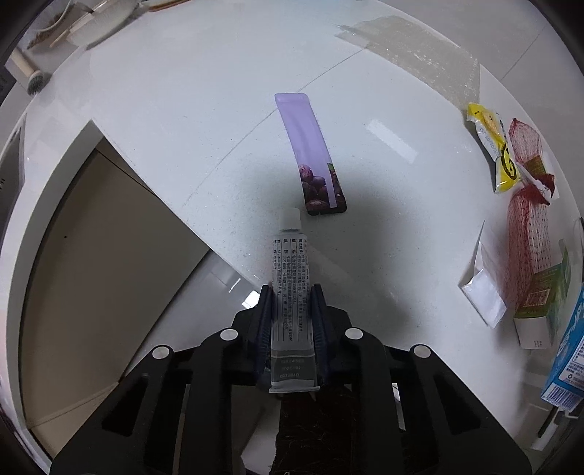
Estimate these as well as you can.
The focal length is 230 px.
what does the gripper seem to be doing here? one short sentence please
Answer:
it seems to be picking up or placing a slim grey item at a white counter.
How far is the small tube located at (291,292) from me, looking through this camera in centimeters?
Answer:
Depth: 11.4 cm.
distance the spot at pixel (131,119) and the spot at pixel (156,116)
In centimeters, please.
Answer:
It comes to 3.3 cm.
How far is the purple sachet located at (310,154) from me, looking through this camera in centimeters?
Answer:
Roughly 14.5 cm.
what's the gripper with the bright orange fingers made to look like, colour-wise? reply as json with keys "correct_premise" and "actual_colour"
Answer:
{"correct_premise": false, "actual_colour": "black"}
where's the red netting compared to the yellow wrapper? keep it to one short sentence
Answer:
the red netting is right next to the yellow wrapper on the white surface.
